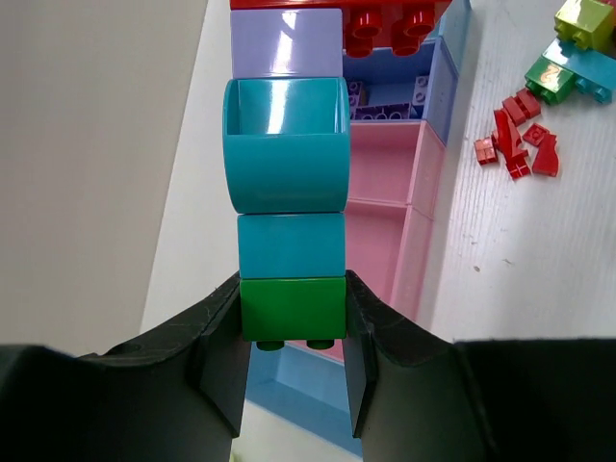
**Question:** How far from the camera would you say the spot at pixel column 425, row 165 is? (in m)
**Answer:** About 0.337 metres

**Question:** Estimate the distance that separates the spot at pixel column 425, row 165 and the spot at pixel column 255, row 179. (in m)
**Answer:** About 0.270 metres

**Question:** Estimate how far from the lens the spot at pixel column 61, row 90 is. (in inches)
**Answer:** About 18.4 inches

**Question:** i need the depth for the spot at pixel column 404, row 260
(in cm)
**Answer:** About 32.2 centimetres

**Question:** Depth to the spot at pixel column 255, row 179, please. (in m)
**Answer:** About 0.099 metres

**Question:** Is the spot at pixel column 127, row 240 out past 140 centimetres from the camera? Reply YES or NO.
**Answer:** NO

